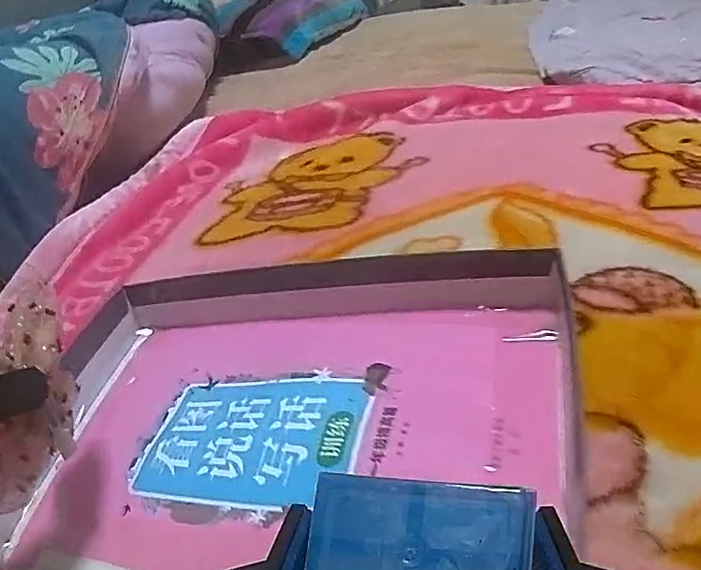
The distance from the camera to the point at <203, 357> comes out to 362 millimetres.
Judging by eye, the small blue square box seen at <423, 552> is 92 millimetres from the camera.
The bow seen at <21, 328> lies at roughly 234 millimetres from the camera.
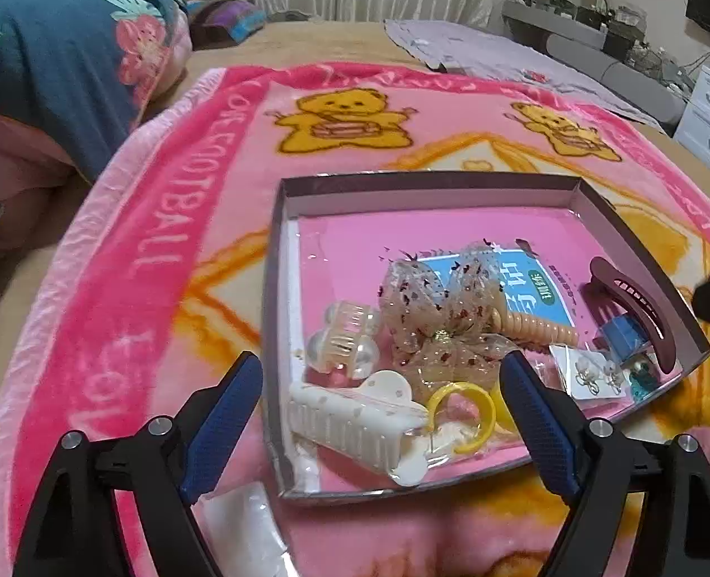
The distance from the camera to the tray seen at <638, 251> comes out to 231 millimetres.
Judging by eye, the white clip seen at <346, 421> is 138 millimetres from the camera.
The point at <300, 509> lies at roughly 143 millimetres from the camera.
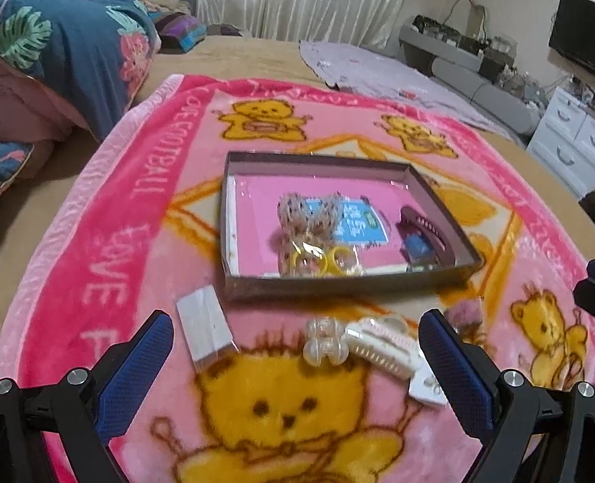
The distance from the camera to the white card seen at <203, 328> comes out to 243 millimetres.
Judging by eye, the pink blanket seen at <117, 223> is 330 millimetres from the camera.
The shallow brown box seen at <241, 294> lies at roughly 276 millimetres from the camera.
